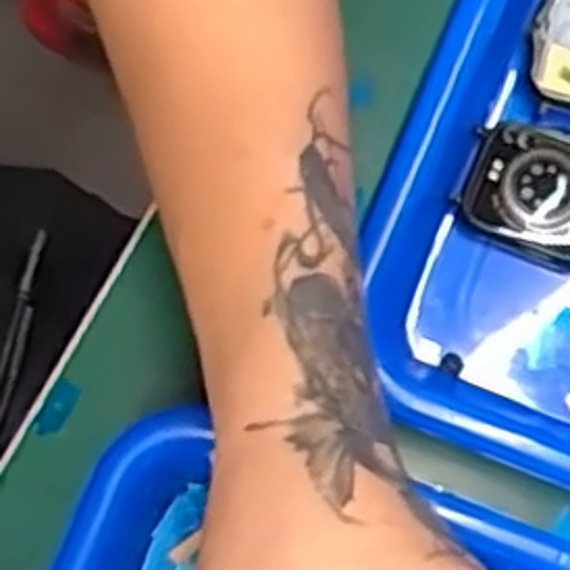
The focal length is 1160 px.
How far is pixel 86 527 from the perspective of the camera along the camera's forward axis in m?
0.325

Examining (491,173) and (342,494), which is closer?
(342,494)

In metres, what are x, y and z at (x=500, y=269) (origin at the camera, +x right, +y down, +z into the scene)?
(0.065, -0.005, 0.354)

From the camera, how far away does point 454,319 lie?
34.8cm

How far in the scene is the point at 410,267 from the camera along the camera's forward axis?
0.352 meters

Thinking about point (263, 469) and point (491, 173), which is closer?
point (263, 469)

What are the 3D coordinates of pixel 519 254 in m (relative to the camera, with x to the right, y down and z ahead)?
(0.070, -0.009, 0.350)

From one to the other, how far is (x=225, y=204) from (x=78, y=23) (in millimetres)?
810

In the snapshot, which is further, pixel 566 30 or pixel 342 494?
pixel 566 30

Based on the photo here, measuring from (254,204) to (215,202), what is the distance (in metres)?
0.015

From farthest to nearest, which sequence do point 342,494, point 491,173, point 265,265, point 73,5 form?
1. point 73,5
2. point 491,173
3. point 265,265
4. point 342,494

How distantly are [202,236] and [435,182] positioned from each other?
94 millimetres

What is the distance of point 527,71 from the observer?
0.358 meters

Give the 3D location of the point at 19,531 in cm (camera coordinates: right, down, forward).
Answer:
(-7.7, 7.2, 33.7)

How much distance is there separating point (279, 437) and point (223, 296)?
4.5cm

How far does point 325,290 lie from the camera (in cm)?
27.2

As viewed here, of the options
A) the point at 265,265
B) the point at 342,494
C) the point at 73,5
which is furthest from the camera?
the point at 73,5

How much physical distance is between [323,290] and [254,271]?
0.017 metres

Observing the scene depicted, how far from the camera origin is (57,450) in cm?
34.5

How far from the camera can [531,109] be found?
355 millimetres

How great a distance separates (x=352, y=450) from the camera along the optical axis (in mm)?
253

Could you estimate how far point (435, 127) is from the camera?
0.362 meters

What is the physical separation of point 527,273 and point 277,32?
10.9 centimetres
